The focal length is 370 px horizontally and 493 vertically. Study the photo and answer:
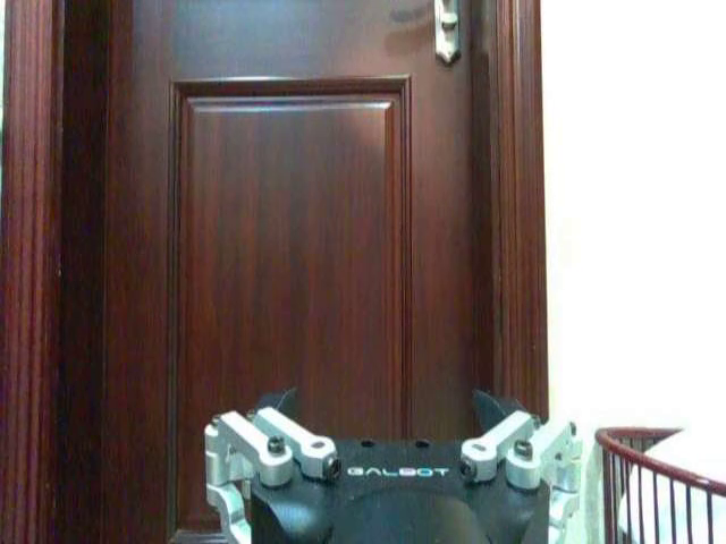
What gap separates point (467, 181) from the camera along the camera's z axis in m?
0.660

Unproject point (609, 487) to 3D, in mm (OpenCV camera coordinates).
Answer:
(339, 221, 512)

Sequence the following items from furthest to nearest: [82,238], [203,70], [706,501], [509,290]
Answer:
[203,70]
[82,238]
[509,290]
[706,501]

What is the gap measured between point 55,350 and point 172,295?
174mm

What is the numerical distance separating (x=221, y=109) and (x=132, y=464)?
50.7cm

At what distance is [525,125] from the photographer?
54.7 centimetres

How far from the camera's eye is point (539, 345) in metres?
0.535

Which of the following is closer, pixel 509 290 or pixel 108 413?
pixel 509 290

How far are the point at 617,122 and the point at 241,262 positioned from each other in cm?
64.5

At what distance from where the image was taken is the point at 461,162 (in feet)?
2.176

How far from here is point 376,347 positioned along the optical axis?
660 millimetres

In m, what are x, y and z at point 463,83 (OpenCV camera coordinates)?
(0.174, -0.264, 0.667)

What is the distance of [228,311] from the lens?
0.666m

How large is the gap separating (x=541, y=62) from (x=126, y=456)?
850 millimetres

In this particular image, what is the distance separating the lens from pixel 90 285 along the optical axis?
2.047 ft

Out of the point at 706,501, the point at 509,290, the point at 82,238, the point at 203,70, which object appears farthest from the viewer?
the point at 203,70

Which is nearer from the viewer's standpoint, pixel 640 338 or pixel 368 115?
pixel 640 338

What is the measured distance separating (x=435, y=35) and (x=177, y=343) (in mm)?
628

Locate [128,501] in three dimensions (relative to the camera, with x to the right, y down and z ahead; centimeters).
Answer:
(-42.8, 30.2, 65.7)

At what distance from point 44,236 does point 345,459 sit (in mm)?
634

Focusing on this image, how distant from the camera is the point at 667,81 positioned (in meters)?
0.569

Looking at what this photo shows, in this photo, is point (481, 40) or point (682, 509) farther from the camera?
point (481, 40)

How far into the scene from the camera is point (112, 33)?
2.200 feet
